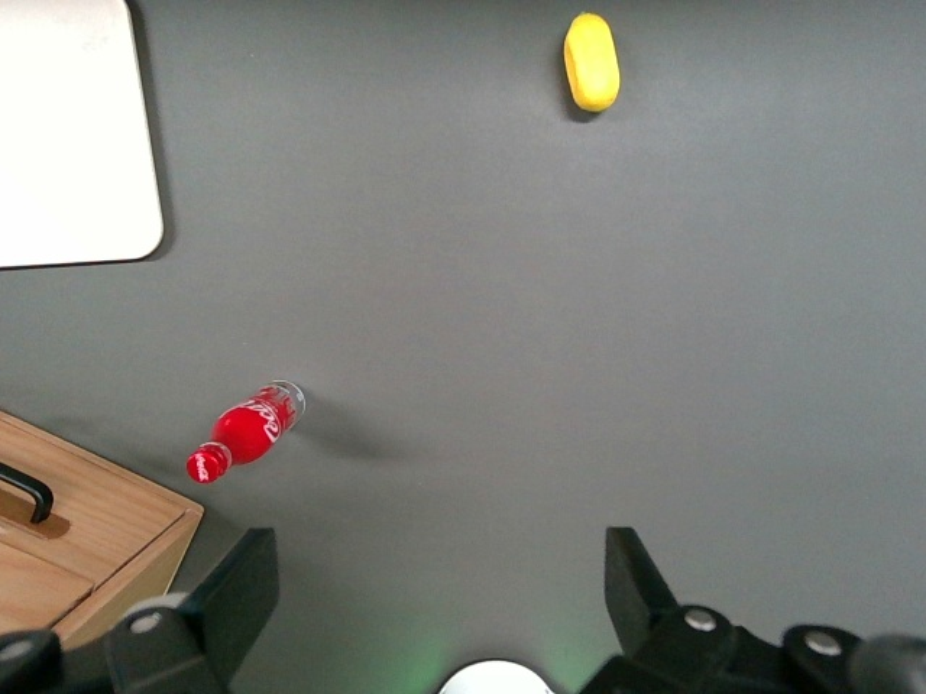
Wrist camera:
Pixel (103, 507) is 79 mm above the tabletop.
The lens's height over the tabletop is 593 mm.
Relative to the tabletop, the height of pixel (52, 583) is 175 mm.
